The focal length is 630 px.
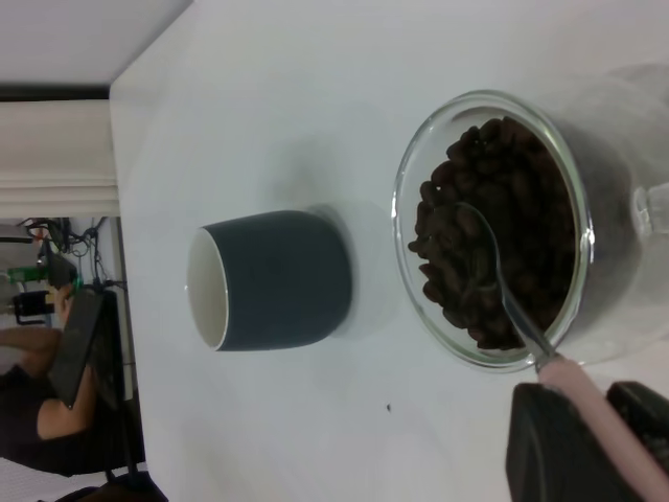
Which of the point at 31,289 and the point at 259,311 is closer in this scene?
the point at 259,311

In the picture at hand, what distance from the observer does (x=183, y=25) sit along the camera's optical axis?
636 mm

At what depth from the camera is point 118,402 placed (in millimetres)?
1398

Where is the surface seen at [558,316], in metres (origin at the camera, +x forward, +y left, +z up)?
(0.181, -0.065, -0.017)

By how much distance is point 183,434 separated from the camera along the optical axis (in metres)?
0.81

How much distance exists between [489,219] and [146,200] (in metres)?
0.69

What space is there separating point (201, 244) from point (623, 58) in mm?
266

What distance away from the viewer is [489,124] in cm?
20.9

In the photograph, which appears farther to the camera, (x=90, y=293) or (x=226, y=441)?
(x=90, y=293)

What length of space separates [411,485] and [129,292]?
694 mm

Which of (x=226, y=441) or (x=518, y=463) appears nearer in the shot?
(x=518, y=463)

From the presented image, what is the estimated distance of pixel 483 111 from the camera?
0.681 feet

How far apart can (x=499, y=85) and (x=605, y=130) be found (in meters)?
0.06

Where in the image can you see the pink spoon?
(592,402)

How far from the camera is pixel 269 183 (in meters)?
0.51

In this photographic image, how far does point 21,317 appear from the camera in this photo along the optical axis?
8.201 feet

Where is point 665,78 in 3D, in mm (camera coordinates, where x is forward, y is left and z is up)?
(225, -118, 62)

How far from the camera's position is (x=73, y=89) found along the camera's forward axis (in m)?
0.93
